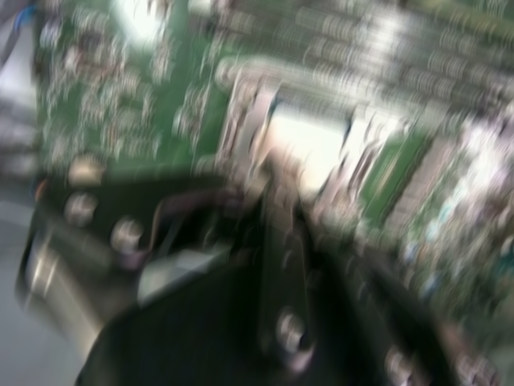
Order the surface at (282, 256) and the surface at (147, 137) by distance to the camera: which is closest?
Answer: The surface at (282, 256).
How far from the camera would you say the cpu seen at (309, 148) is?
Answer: 0.169 m.
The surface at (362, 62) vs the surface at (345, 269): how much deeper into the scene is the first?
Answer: 0.061 m.
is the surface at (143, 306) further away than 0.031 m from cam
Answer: Yes.
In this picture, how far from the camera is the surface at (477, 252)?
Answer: 0.205 m.
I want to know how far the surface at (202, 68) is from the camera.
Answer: 0.160 m.
